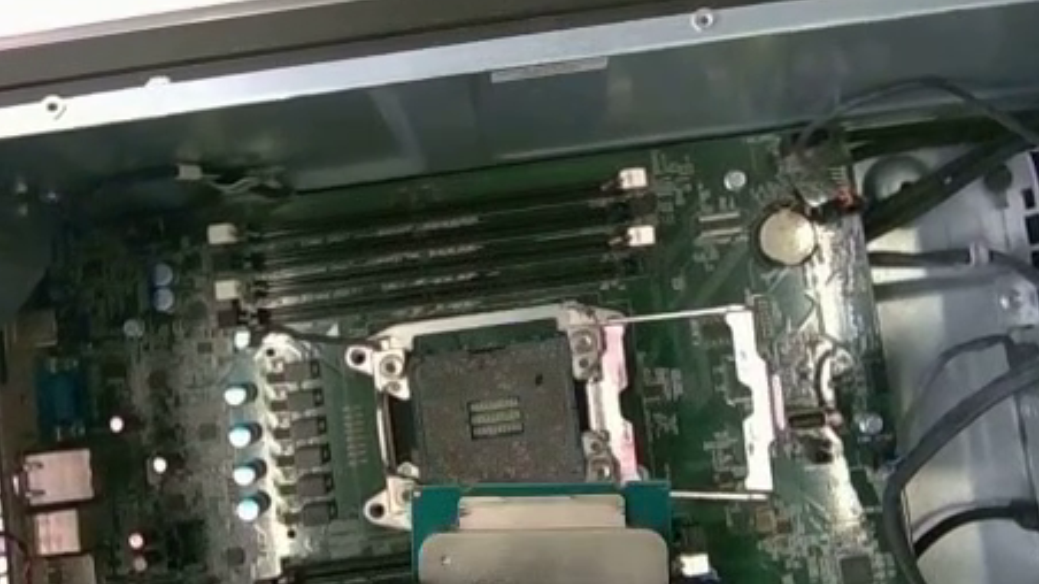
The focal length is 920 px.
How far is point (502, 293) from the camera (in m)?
0.334
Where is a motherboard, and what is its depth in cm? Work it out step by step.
Position in the image: (270, 362)
Endpoints: (37, 427), (890, 421)
Size in pixels = √((890 − 37)² + (427 − 421)²) = 853 px
Real size ≈ 30.4 cm
Distance = focal length × real size / size in pixels = 920 × 30.4 / 853 = 32.8 cm
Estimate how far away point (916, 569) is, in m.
0.318
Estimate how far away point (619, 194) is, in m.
0.328
